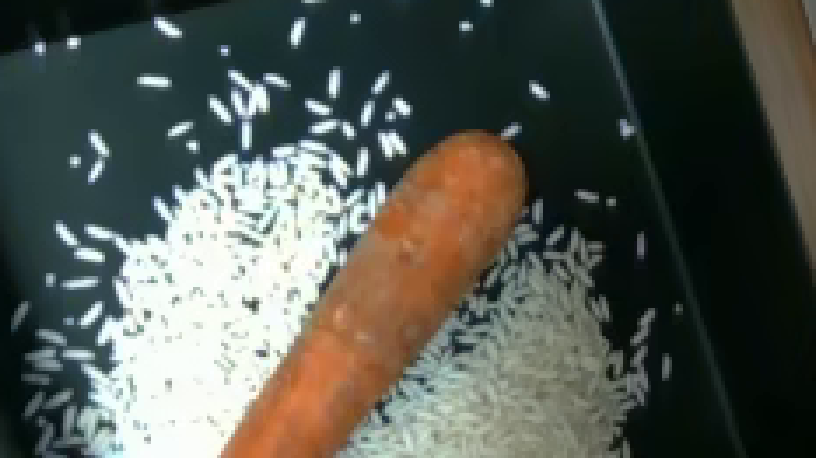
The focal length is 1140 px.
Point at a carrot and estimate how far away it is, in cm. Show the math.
Pixel: (425, 253)
Edge pixels: (289, 351), (371, 412)
Size in the image = √((371 - 289)² + (412 - 351)²) = 102 px
True size ≈ 2.2 cm
Depth = focal length · true size / size in the image = 1140 · 2.2 / 102 = 24.6 cm
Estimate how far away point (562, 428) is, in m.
0.29
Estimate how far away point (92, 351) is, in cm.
25.0
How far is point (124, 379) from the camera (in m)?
0.25
